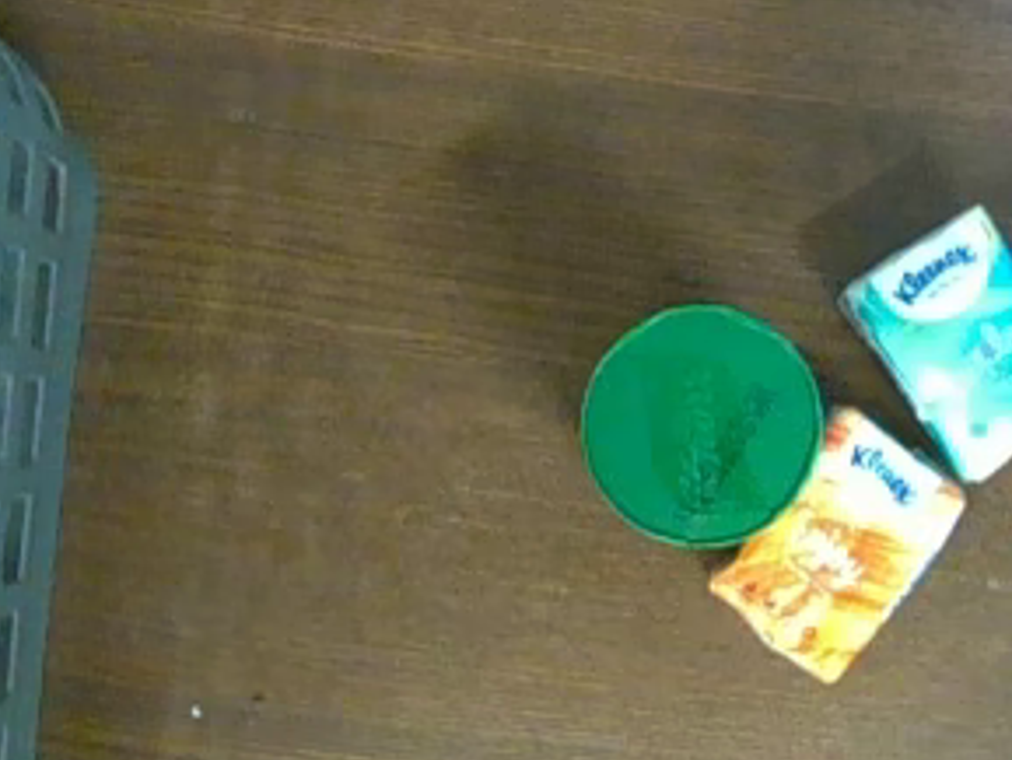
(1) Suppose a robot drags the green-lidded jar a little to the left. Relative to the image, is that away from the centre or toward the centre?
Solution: toward the centre
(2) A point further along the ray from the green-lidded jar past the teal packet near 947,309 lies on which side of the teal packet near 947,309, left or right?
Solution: right
